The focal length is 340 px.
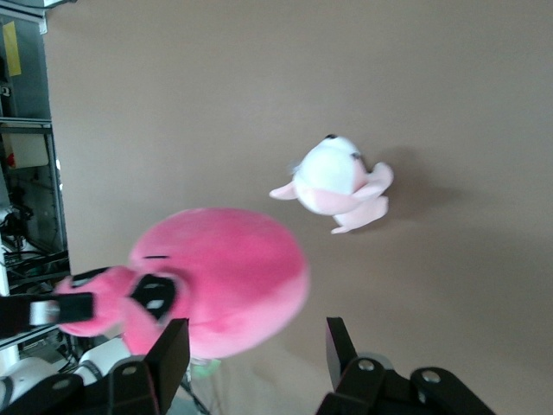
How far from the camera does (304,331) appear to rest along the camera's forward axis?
727mm

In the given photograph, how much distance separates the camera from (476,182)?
1.604 ft

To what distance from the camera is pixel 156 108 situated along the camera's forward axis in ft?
2.934

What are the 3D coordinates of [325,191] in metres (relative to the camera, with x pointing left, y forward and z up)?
(-0.063, 0.452, 0.023)

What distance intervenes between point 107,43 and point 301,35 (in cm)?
68.6

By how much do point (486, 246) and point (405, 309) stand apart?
0.174 meters

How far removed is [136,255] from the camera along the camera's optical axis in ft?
1.187

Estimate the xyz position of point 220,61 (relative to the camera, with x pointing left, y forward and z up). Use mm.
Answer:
(128, 736, 325)

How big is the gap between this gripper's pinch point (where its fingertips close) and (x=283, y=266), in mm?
197

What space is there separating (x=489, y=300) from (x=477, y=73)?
1.097 feet

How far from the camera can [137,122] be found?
0.958 metres

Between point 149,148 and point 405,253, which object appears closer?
point 405,253

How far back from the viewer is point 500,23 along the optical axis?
1.449ft

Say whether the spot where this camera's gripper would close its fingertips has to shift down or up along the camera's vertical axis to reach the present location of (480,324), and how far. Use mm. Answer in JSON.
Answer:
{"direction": "down", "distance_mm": 121}

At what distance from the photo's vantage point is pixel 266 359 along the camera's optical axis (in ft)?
2.660

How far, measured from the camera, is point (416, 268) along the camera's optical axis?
22.10 inches

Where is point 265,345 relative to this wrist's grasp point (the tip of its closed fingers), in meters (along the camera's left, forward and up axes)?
(0.020, 0.639, -0.269)

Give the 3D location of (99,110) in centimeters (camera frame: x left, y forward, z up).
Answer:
(57.6, 106.8, 31.7)

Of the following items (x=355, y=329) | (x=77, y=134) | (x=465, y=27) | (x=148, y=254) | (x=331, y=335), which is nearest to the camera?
(x=331, y=335)

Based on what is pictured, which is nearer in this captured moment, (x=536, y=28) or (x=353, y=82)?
(x=536, y=28)

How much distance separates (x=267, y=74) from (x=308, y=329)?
0.539m

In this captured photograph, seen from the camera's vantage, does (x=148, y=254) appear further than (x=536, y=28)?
No

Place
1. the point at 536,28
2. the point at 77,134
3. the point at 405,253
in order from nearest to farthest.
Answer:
the point at 536,28
the point at 405,253
the point at 77,134

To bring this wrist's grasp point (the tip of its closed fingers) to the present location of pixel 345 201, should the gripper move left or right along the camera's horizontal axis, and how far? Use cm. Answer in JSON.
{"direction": "right", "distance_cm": 10.2}

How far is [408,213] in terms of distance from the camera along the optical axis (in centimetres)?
55.4

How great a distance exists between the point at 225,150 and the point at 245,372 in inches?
22.26

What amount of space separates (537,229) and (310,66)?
445mm
